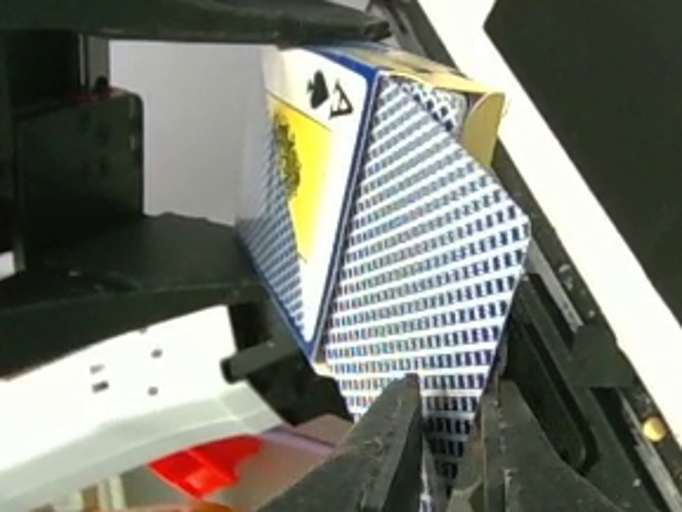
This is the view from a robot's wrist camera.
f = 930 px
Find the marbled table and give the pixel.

The camera can't see the marbled table from here.

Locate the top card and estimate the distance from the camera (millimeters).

(414,272), 167mm

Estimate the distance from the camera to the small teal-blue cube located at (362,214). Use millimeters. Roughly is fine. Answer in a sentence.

I'd need a view that shows the small teal-blue cube, and this one doesn't.

